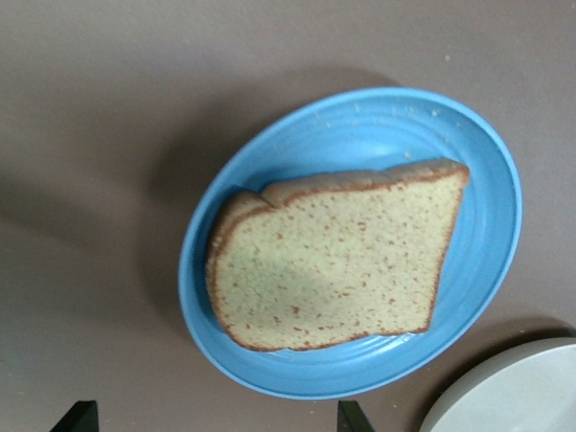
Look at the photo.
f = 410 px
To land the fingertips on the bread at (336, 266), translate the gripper 61 millimeters to the right, 51 millimeters up and 66 millimeters forward.
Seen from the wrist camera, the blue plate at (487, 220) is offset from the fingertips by 155 millimeters to the right.
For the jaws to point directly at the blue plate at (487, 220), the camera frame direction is up.
